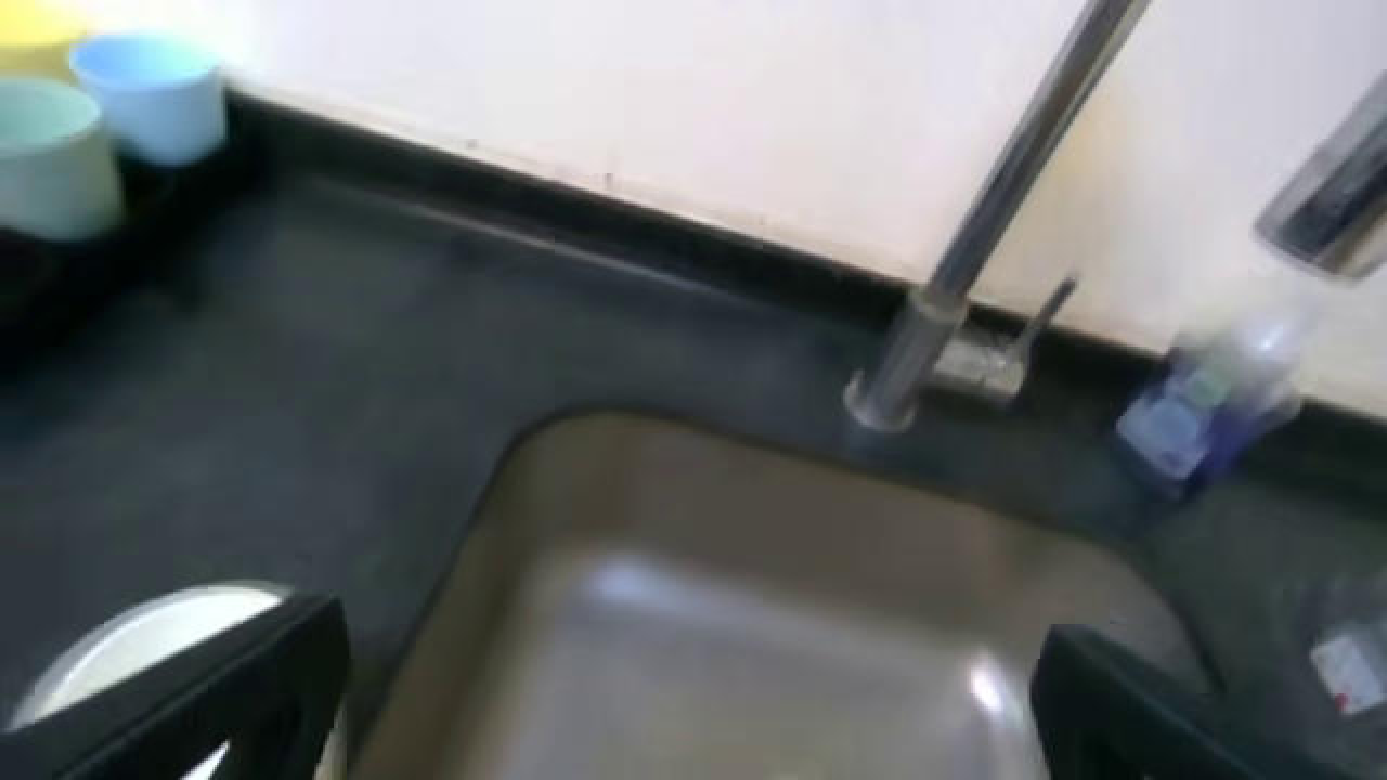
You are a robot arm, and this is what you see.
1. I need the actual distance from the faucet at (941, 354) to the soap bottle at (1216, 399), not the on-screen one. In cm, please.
~17.7 cm.
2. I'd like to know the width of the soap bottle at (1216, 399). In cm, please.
~7.2 cm.
